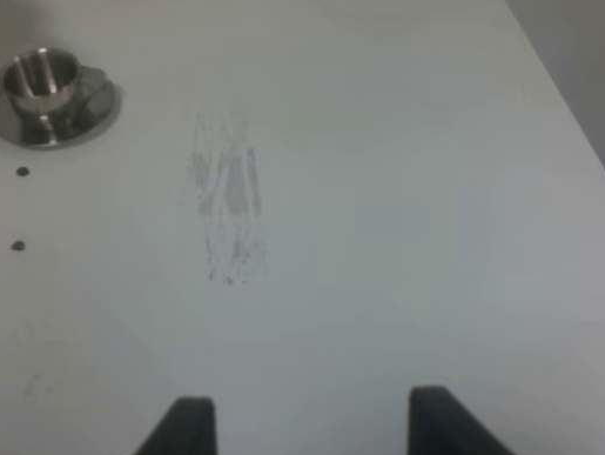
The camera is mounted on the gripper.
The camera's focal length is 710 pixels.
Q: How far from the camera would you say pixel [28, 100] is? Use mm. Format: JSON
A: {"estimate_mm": 498}
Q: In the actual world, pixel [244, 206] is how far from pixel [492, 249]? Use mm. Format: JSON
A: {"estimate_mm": 164}
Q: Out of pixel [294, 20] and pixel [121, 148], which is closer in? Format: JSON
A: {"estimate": "pixel [121, 148]"}
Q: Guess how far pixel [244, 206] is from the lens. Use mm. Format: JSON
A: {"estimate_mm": 480}
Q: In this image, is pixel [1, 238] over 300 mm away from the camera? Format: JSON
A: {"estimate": true}
